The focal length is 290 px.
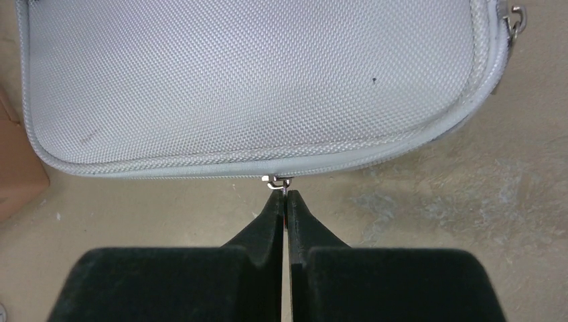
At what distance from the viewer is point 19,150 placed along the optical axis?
0.256 meters

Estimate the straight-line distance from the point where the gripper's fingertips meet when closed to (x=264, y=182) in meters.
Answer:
0.070

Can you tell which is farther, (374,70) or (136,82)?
(136,82)

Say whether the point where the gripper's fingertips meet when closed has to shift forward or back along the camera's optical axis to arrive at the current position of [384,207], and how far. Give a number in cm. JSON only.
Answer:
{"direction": "forward", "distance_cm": 4.9}

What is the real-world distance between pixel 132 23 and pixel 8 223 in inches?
10.94

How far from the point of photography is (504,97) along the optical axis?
17.9cm

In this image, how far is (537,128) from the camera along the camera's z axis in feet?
0.577

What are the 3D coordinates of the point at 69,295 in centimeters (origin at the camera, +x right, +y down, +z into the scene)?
(-2.4, 1.4, 3.2)

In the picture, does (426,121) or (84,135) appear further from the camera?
(84,135)

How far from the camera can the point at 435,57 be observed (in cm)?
10.0

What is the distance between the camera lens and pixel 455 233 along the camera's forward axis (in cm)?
18.9

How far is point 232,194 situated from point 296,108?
0.130m

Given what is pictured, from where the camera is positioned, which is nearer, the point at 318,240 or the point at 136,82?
the point at 318,240

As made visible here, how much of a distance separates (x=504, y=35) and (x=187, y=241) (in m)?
0.232

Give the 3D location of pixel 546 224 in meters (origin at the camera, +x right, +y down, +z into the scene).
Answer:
(0.158, 0.036, 0.177)

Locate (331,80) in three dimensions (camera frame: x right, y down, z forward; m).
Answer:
(0.015, -0.031, 0.107)

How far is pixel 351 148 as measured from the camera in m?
0.106

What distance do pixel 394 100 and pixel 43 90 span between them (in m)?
0.160

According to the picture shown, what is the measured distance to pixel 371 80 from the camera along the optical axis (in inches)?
4.09

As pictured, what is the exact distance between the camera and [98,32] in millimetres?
135

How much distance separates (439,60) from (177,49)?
0.337 ft

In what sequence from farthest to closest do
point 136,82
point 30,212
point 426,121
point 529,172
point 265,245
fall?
point 30,212 → point 529,172 → point 136,82 → point 426,121 → point 265,245

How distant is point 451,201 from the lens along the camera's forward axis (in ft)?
0.618

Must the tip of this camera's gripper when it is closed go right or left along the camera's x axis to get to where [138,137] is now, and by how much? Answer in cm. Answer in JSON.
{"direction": "left", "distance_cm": 6.4}

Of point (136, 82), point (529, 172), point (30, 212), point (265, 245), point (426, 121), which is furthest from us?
point (30, 212)

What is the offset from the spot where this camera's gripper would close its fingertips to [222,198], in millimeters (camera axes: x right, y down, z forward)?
(-50, 10, 76)

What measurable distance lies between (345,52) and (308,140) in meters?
0.035
